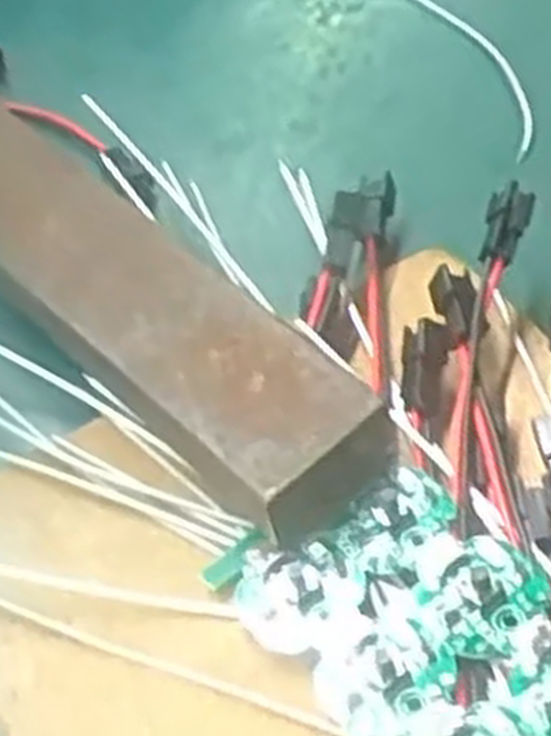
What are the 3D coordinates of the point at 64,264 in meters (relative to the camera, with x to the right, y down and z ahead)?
(-0.043, -0.021, 0.248)

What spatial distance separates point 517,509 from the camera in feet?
0.73

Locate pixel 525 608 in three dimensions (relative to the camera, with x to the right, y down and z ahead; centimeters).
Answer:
(4.2, 4.0, 20.4)

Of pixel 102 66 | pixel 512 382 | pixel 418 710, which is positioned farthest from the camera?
pixel 102 66

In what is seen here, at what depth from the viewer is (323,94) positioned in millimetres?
319

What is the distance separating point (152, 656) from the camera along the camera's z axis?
21.3 cm

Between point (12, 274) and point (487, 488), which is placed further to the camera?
point (12, 274)

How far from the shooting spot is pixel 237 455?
8.40 inches

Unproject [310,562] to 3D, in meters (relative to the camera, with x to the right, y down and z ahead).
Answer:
(0.006, 0.035, 0.216)

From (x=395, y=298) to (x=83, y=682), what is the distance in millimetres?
106

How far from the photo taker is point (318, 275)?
0.842 feet

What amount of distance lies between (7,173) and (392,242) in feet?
0.29

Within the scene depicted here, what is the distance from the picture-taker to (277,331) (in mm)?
230

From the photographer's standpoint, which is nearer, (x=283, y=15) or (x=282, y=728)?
(x=282, y=728)

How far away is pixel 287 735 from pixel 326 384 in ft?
0.20

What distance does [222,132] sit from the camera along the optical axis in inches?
12.19

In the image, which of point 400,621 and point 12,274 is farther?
point 12,274

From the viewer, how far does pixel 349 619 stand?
8.18 inches

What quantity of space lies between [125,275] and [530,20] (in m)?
0.15

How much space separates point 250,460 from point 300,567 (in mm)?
21

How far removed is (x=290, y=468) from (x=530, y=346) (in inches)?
2.75

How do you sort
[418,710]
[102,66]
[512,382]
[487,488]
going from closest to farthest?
[418,710] < [487,488] < [512,382] < [102,66]

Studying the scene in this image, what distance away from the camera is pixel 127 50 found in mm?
337
